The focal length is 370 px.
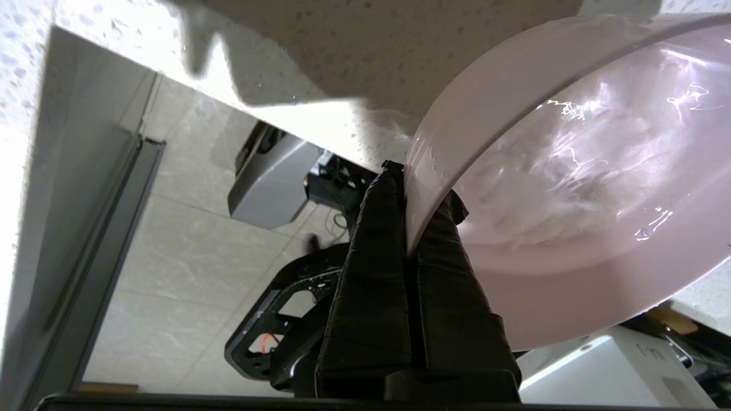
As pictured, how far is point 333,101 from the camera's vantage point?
0.21m

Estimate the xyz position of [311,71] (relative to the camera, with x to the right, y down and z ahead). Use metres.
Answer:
(-0.029, -0.075, 0.199)

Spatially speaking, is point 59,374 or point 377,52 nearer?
point 377,52

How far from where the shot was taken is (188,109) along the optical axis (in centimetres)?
108.9

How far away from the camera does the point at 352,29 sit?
18.8 cm

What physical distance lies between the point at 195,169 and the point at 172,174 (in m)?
0.08

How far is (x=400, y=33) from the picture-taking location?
0.631 feet

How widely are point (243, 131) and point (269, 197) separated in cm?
27.5

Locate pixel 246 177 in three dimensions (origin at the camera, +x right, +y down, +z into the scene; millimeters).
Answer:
(-324, -92, 1014)

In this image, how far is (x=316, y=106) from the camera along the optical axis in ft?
0.70

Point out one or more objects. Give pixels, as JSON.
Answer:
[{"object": "pale pink bowl", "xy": [571, 171]}]

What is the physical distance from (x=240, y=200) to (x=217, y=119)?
287mm

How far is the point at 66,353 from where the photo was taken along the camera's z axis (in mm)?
624

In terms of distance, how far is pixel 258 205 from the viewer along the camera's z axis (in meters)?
1.05

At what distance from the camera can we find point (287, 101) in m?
0.21
